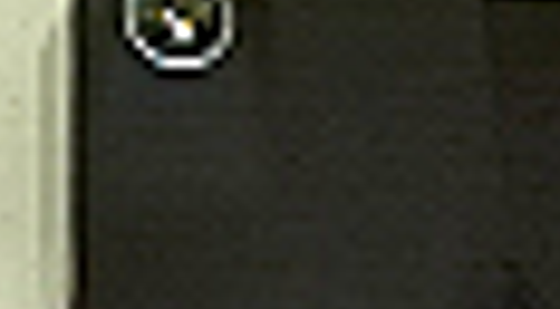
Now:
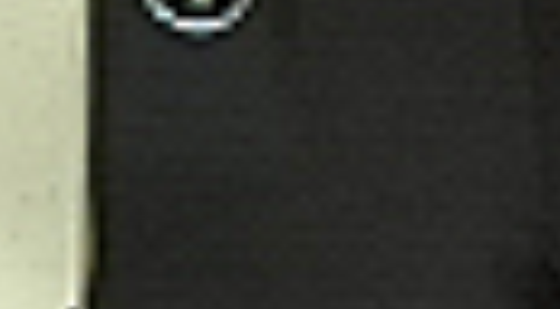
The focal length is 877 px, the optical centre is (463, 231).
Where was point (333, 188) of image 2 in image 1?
[311, 222]
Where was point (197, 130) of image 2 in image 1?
[180, 165]
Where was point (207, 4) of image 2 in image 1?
[188, 42]
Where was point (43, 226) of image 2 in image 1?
out of view
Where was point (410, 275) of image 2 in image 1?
[385, 306]
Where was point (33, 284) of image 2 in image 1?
out of view
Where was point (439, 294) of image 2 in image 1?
out of view
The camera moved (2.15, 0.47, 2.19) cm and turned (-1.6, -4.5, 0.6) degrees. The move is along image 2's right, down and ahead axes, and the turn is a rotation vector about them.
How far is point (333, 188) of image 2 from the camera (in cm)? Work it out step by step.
Match in image 1: (311, 222)
Lens distortion: small
With the camera's turn undone = (311, 222) rotated by (1.6, 4.5, -0.6) degrees = (381, 199)
Disparity in x = 381 − 333 = 48 px
Pixels from centre = 381 − 463 = -82 px
Depth = (focal length × move right − pixels from centre × move ahead) / disparity = (877 × 2.15 − (-82) × 2.19) / 48 = (1885.55 − (-179.58)) / 48 = 2065.13 / 48 = 43.0 cm
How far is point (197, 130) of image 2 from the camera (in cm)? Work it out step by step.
Match in image 1: (180, 165)
Lens distortion: small
With the camera's turn undone = (180, 165) rotated by (1.6, 4.5, -0.6) degrees = (253, 145)
Disparity in x = 253 − 197 = 56 px
Pixels from centre = 253 − 463 = -210 px
Depth = (focal length × move right − pixels from centre × move ahead) / disparity = (877 × 2.15 − (-210) × 2.19) / 56 = (1885.55 − (-459.9)) / 56 = 2345.45 / 56 = 41.9 cm
